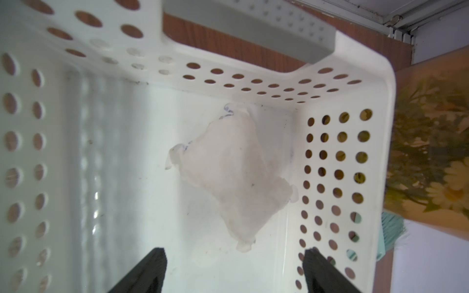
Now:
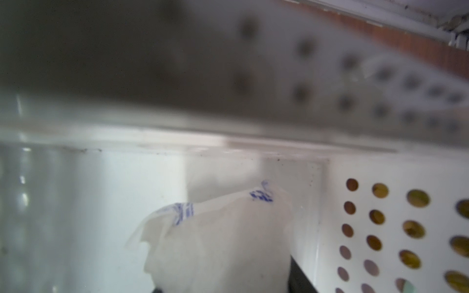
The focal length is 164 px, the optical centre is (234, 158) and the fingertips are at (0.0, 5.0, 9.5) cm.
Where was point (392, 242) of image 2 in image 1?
[331, 150]
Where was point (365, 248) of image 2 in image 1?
[318, 161]
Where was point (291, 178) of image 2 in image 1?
[269, 119]
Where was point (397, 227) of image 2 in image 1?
[334, 140]
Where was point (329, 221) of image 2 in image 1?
[298, 152]
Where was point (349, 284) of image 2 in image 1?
[310, 189]
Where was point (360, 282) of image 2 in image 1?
[316, 184]
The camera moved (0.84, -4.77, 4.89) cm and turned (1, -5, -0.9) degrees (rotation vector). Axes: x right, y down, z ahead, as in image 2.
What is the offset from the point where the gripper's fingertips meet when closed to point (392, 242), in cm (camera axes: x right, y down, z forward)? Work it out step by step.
Same point in image 1: (331, 150)
Lens distortion: small, but non-square pixels can throw off triangulation
Depth ≈ 9.6 cm
Right of the camera ≈ 9.3 cm
Down from the camera ≈ 4.5 cm
Offset = (right, down, depth) - fingertips = (9.3, 4.5, 9.6) - (0.0, 5.0, 9.5) = (9.3, -0.5, 0.1) cm
Between the fingers? no
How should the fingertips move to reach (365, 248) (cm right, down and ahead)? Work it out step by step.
Same point in image 1: (318, 161)
Lens distortion: small
Without the rotation = (318, 161) rotated by (-1, 5, 0.9) degrees = (337, 166)
Disparity in y = 166 - 248 = -82 px
Pixels from centre = 166 - 158 = 8 px
Depth = (focal length * move down - pixels from centre * move ahead) / disparity = (164 * (-4.77) - 8 * 4.89) / (-82) = (-782.28 - 39.12) / (-82) = -821.4 / (-82) = 10.0 cm
Right of the camera ≈ 8.0 cm
Down from the camera ≈ 5.1 cm
Offset = (right, down, depth) - fingertips = (8.0, 5.1, 10.0) - (0.0, 5.0, 9.5) = (8.0, 0.1, 0.5) cm
Between the fingers? no
